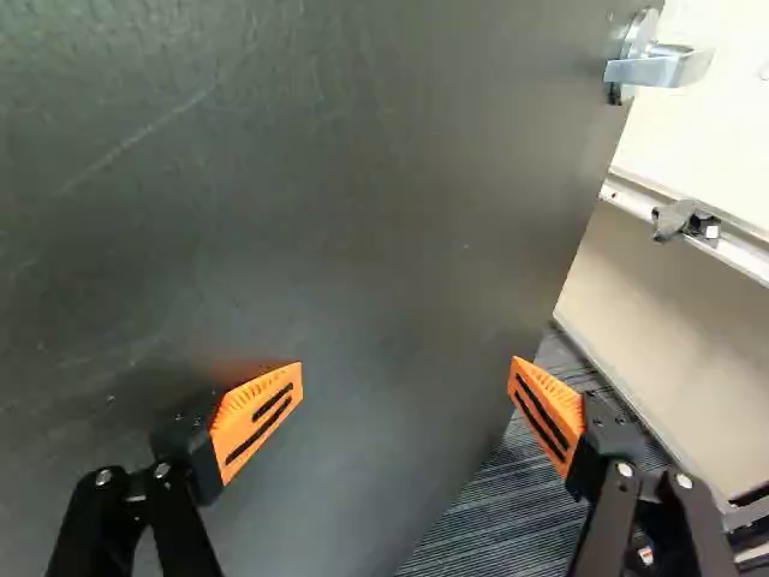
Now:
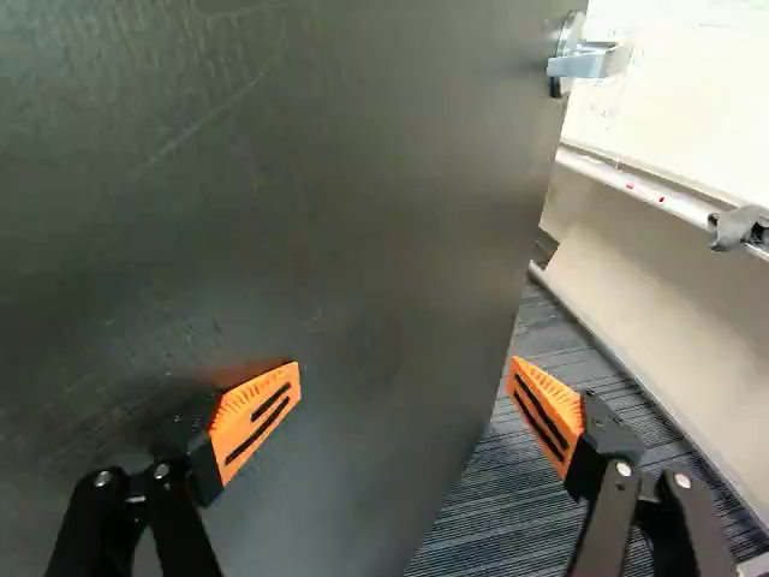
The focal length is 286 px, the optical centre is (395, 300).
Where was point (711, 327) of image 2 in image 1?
[660, 314]
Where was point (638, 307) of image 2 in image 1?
[597, 297]
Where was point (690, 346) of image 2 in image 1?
[641, 332]
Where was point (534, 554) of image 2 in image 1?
[496, 527]
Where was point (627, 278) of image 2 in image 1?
[588, 270]
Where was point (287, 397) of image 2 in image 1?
moved
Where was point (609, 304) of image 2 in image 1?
[573, 295]
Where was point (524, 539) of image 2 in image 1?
[487, 513]
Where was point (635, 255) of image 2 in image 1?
[594, 248]
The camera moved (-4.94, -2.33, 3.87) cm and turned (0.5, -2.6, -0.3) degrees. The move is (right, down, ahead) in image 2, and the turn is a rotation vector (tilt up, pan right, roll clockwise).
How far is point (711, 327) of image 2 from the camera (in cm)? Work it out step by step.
Same point in image 1: (660, 314)
Lens distortion: too large to triangulate
Depth by eye ≈ 80.6 cm
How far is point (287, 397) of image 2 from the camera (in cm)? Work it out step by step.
Same point in image 1: it moved, so can't triangulate
Depth by eye ≈ 17.2 cm
